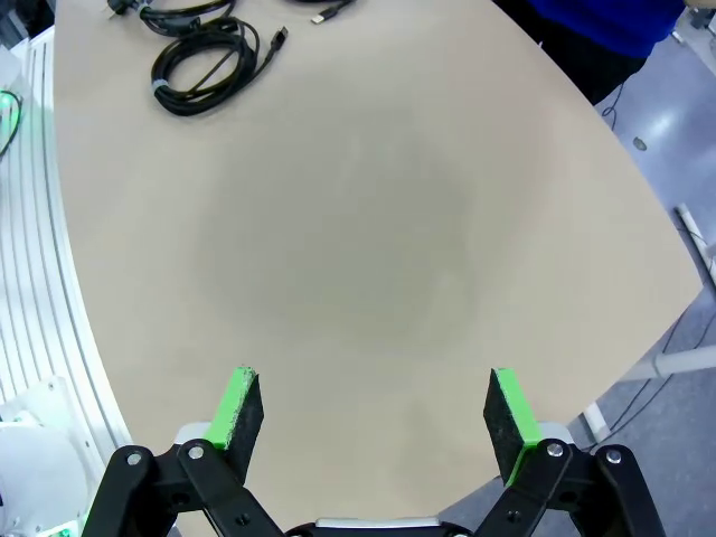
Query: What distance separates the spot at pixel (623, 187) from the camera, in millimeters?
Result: 379 mm
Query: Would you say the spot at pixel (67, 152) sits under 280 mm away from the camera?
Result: no
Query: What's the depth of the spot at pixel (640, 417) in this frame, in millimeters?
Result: 1143 mm
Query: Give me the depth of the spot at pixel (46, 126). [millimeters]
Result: 536 mm
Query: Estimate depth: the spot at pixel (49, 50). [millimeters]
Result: 596 mm
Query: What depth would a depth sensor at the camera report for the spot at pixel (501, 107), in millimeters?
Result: 394 mm
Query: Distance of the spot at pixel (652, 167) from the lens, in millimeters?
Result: 1463 mm
